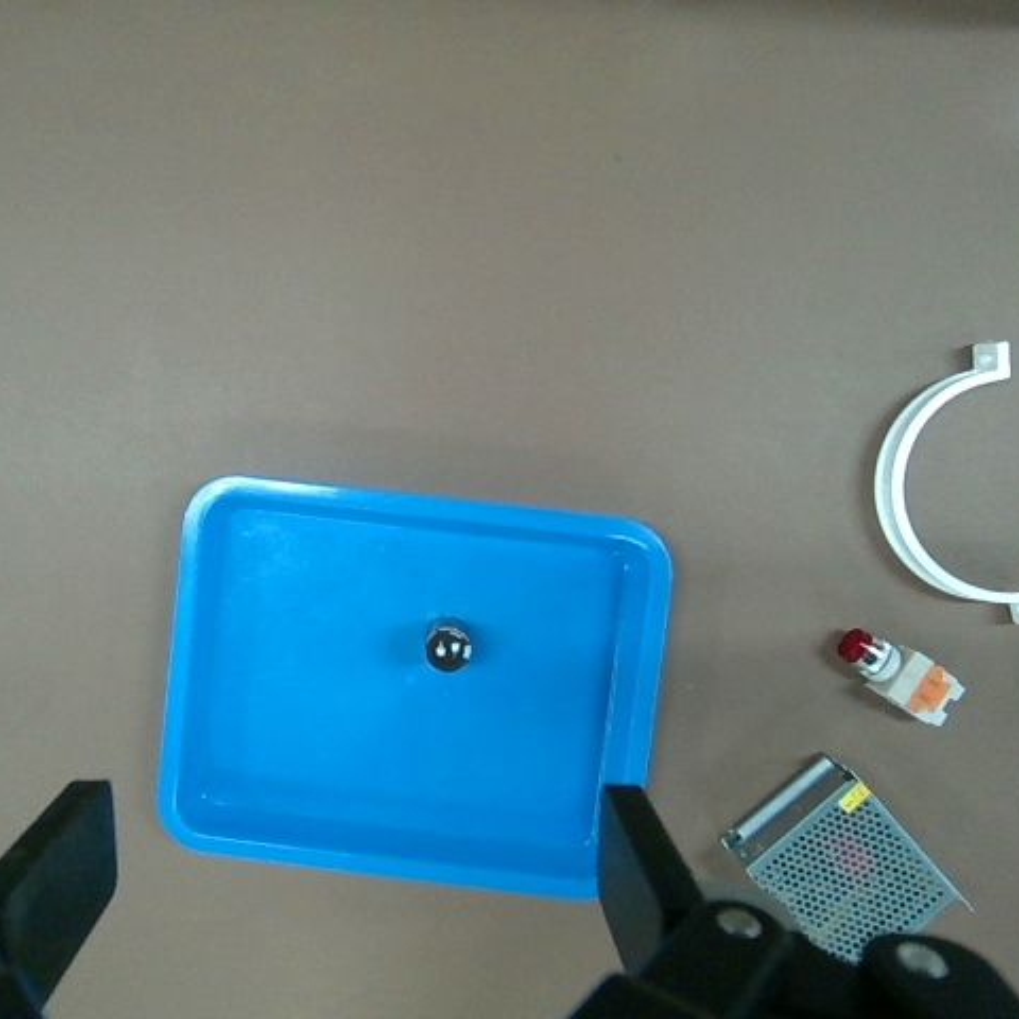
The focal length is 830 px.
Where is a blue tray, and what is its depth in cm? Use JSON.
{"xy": [323, 748], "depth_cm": 59.2}
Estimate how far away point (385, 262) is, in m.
0.581
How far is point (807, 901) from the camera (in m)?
0.550
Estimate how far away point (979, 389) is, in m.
0.575
